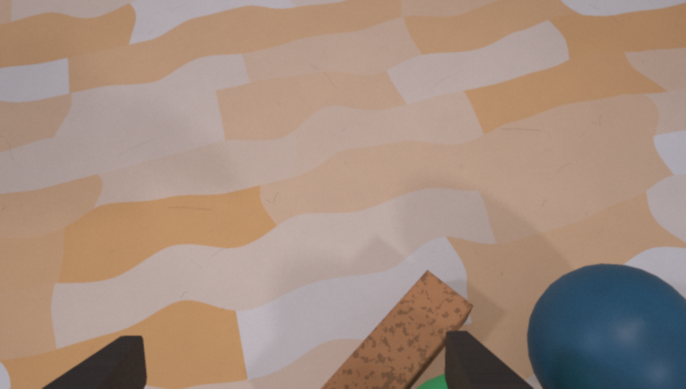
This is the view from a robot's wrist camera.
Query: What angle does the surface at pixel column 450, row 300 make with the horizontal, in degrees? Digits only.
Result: 0
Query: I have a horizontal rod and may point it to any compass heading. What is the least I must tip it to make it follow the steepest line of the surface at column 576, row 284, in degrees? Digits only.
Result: 50
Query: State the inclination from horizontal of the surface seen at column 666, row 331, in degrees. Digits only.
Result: 11
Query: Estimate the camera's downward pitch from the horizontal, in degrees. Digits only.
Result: 58
